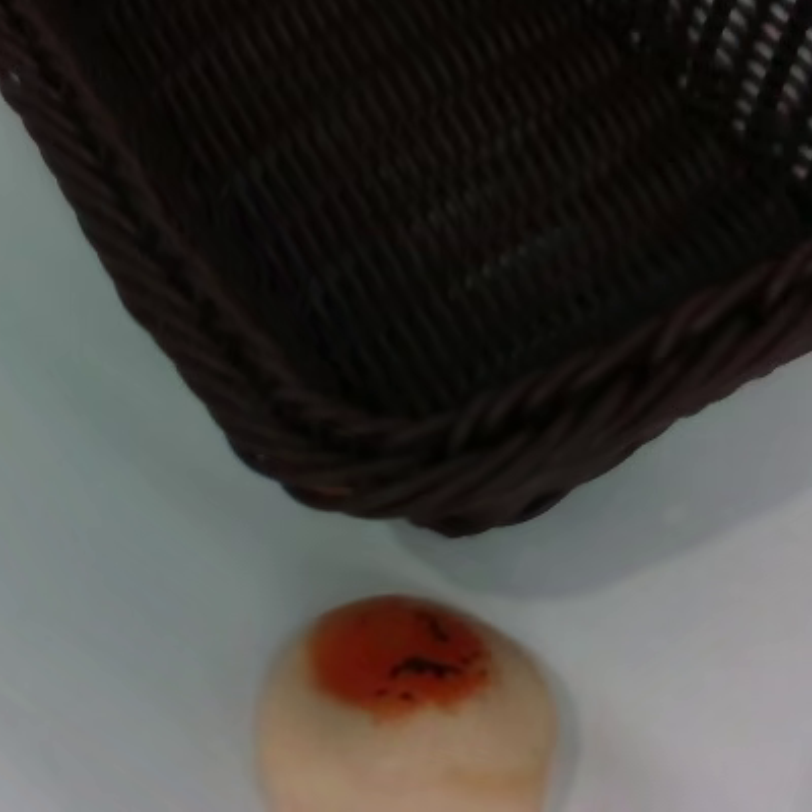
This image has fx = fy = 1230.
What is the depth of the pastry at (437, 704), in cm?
24.8
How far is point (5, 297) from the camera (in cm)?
34.4
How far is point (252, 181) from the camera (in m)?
0.345
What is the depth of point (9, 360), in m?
0.333
